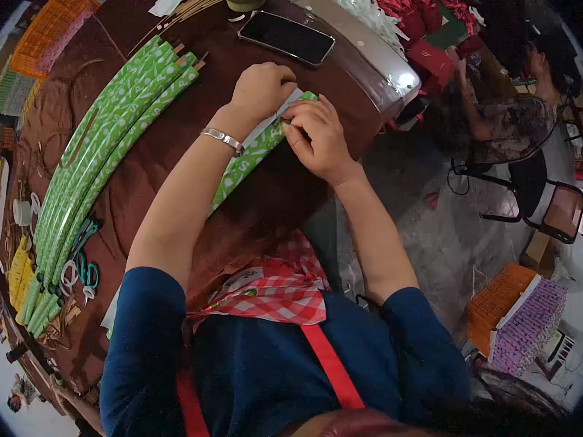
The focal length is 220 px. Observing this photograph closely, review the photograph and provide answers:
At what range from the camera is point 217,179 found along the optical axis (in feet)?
0.885

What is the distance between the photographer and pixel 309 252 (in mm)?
490

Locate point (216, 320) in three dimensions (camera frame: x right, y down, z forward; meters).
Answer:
(-0.081, 0.110, 0.214)

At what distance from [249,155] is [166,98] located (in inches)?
7.55

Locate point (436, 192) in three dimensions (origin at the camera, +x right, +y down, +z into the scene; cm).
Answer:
(81.3, -14.9, 105.9)

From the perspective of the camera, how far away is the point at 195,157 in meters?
0.230

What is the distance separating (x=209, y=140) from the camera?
244 mm

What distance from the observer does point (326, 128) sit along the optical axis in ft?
0.870

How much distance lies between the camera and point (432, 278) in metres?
1.174

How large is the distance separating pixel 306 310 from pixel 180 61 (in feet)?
1.405

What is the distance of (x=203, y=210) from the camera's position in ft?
0.869

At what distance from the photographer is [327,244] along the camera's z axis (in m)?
0.514

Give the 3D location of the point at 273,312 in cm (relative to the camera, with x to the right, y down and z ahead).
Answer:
(-1.9, 10.1, 22.6)

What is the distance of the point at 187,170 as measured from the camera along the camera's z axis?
22.1 centimetres
